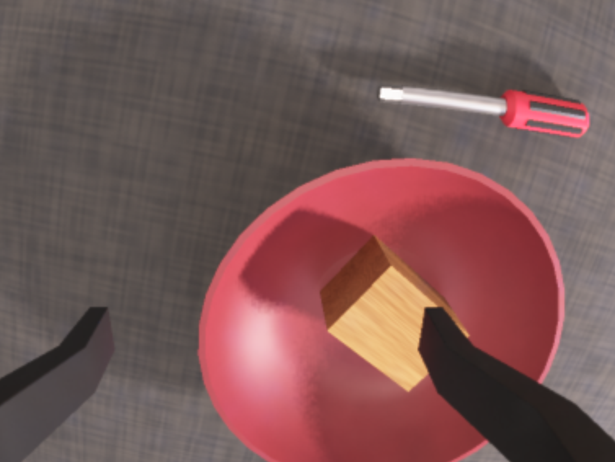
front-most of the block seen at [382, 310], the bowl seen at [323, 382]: block
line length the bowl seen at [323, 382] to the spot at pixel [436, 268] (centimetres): 8.6
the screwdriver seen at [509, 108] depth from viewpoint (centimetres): 21.6
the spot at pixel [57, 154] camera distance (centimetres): 22.3
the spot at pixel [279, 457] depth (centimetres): 23.9
